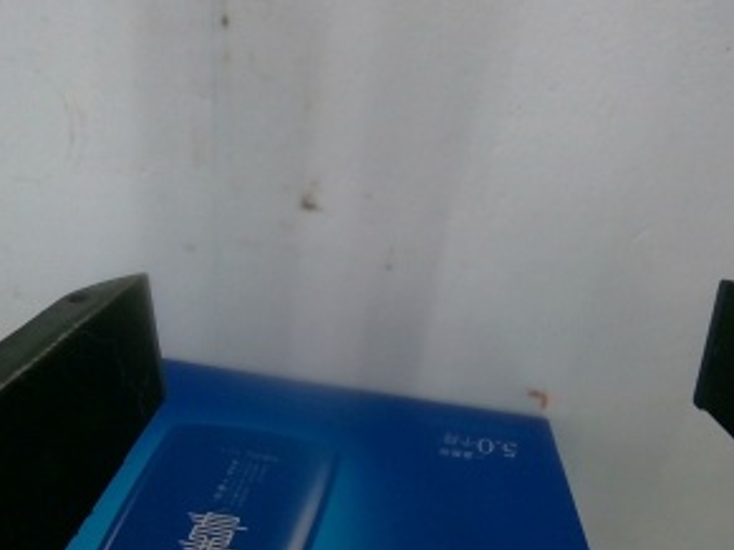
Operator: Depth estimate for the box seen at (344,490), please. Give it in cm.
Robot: Approximately 19.6 cm.
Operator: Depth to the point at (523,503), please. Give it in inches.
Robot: I'd estimate 7.9 in.
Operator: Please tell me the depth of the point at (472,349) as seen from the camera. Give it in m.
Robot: 0.246 m or so.
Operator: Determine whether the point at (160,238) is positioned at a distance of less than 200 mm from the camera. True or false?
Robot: False
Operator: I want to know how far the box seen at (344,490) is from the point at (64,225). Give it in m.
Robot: About 0.170 m.
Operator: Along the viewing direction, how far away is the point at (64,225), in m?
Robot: Looks like 0.247 m.
